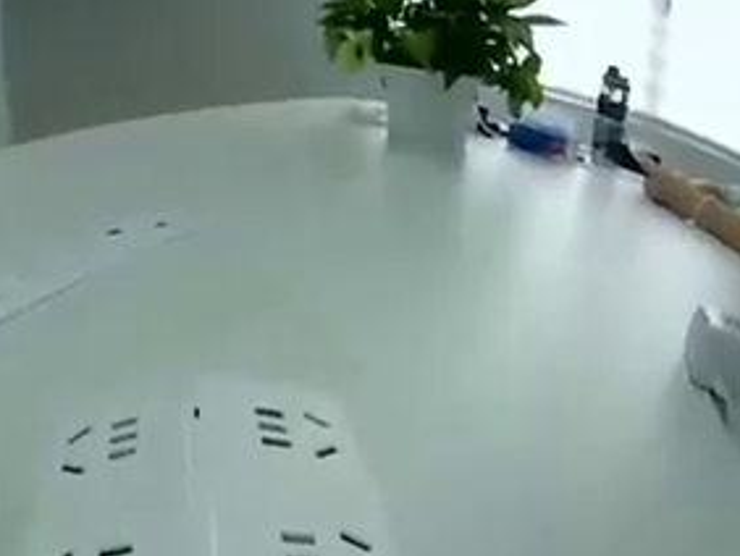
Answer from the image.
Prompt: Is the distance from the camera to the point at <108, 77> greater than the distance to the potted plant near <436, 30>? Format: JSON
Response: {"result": true}

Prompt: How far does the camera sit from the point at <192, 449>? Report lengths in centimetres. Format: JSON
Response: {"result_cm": 12.2}

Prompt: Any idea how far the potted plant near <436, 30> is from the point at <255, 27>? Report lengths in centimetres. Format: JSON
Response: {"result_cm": 186.1}

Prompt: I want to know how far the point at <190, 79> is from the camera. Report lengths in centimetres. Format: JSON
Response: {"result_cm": 251.7}

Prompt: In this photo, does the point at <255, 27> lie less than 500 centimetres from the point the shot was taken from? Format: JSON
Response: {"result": true}

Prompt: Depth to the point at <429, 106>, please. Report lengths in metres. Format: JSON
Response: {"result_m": 0.841}

